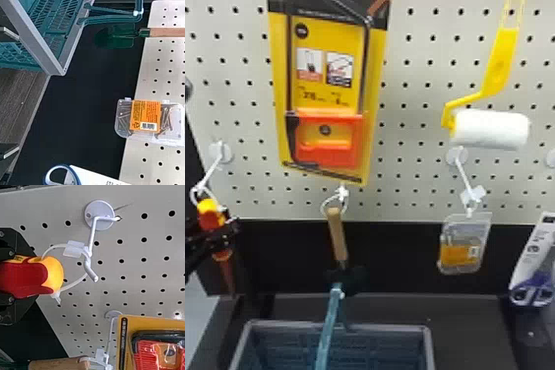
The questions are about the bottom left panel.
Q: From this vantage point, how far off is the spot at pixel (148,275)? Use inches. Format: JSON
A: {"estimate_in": 9.0}
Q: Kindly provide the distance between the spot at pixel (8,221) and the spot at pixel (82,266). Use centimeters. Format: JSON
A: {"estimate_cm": 10.5}
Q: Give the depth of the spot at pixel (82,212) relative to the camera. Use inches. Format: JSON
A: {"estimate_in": 7.3}
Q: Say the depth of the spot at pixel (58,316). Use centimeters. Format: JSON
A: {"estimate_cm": 32.3}
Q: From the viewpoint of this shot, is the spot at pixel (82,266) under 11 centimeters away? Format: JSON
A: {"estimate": false}
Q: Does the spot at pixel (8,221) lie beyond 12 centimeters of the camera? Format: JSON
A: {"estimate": true}
